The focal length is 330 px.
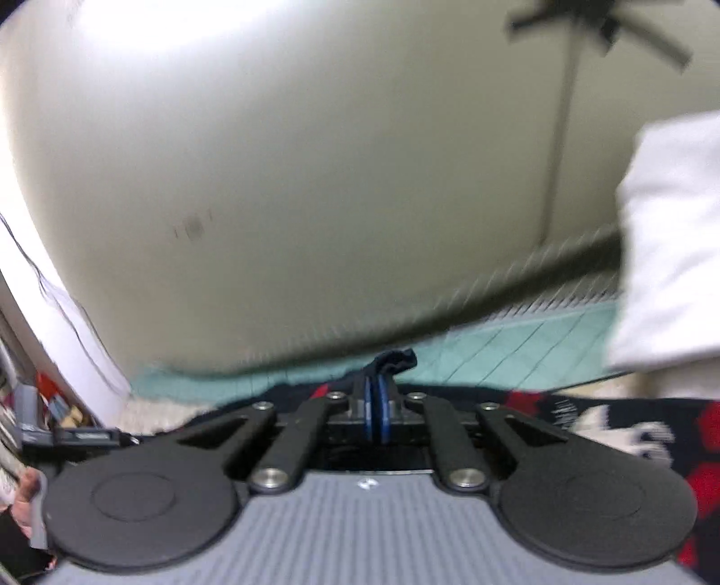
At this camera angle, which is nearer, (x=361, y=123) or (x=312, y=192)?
(x=361, y=123)

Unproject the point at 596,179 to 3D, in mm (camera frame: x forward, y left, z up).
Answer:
(242, -206, 113)

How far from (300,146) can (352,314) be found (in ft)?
0.649

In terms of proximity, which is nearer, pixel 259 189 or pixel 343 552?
pixel 343 552

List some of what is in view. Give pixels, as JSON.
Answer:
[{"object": "garment", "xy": [629, 432]}]

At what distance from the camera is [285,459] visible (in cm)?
6.2

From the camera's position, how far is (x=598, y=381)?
177 mm

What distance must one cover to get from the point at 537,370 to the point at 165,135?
468 millimetres

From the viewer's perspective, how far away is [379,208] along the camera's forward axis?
0.320m

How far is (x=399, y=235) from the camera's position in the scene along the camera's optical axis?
33.0cm

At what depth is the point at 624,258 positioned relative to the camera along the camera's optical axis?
0.236m

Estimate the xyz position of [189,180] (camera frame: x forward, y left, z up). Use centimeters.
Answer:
(35.4, 22.5, 15.2)

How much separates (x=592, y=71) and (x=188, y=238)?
0.502 metres

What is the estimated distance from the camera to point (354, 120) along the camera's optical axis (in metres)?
0.276

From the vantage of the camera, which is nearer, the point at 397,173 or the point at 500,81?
the point at 500,81

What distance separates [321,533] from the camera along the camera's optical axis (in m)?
0.043

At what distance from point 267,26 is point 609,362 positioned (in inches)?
15.13

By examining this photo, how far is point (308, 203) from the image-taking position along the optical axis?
0.336 meters
